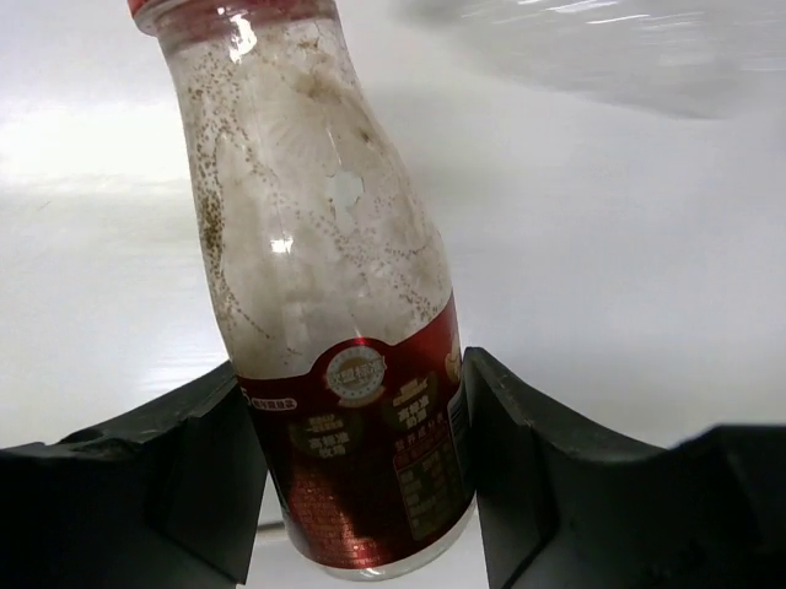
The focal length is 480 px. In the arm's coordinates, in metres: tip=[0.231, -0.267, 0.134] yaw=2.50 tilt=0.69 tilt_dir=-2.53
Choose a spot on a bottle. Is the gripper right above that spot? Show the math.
Bottle: pixel (326, 266)
Spot straight below the gripper: (373, 352)
Gap right in the picture ≈ -0.019 m
Gap up in the picture ≈ 0.036 m
Picture right, in the arm's axes = (cos(yaw), sin(yaw)) = (cos(2.50), sin(2.50)) = (-0.801, 0.598)
Picture up, in the arm's axes = (-sin(yaw), cos(yaw)) = (-0.598, -0.801)
Move = gap right * picture right + gap up * picture up = -0.019 * (-0.801, 0.598) + 0.036 * (-0.598, -0.801) = (-0.006, -0.040) m
New position = tip + move = (0.231, -0.267) + (-0.006, -0.040) = (0.225, -0.307) m
Length of the move = sqrt((-0.006)^2 + (-0.040)^2) = 0.040 m
Lined up (within 0.02 m)? 0.040 >= 0.02, so no
